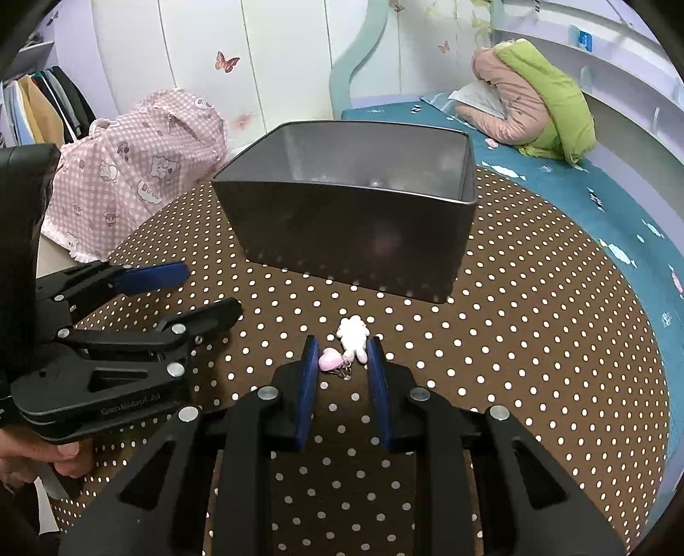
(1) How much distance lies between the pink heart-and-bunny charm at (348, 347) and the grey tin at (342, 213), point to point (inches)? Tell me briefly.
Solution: The pink heart-and-bunny charm at (348, 347) and the grey tin at (342, 213) are 2.6 inches apart.
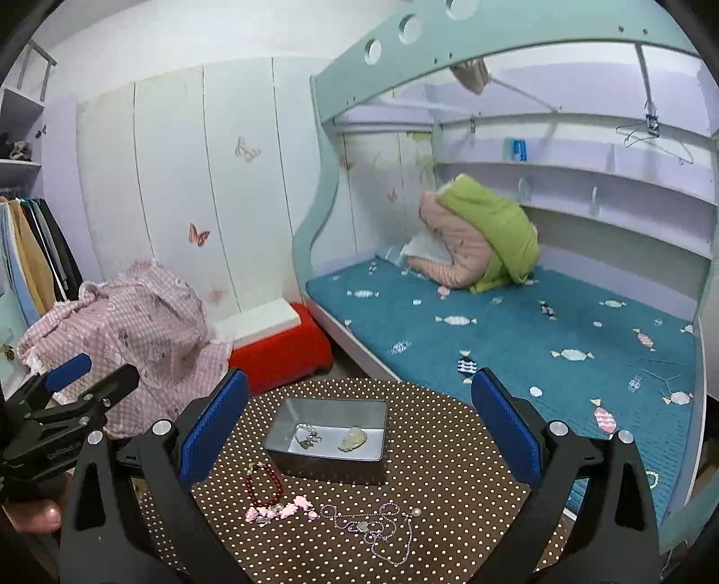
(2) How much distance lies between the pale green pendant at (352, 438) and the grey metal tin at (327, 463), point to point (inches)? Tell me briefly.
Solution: The pale green pendant at (352, 438) and the grey metal tin at (327, 463) are 3.3 inches apart.
